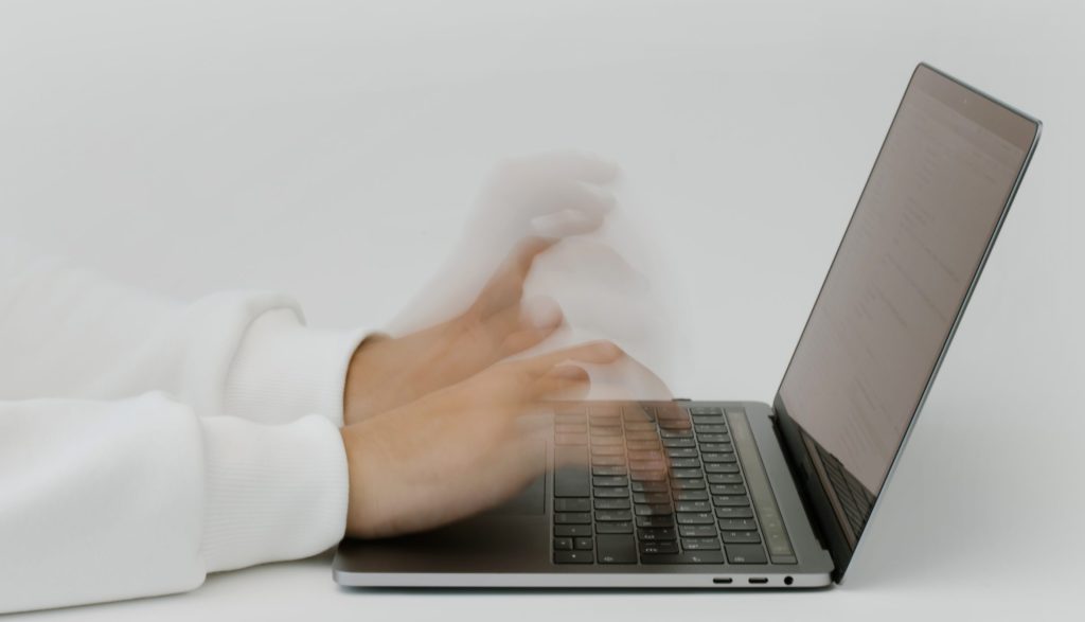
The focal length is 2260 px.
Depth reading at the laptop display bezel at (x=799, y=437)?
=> About 104.5 centimetres.
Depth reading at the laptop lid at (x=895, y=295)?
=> About 96.5 centimetres.
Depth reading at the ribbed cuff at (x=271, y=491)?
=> About 94.0 centimetres.
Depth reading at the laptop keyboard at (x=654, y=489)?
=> About 99.1 centimetres.
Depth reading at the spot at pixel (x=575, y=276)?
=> About 108.0 centimetres.
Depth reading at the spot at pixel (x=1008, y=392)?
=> About 115.4 centimetres.
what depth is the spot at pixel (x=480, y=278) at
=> About 115.4 centimetres.
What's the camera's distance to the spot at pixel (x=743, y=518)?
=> About 96.1 centimetres.
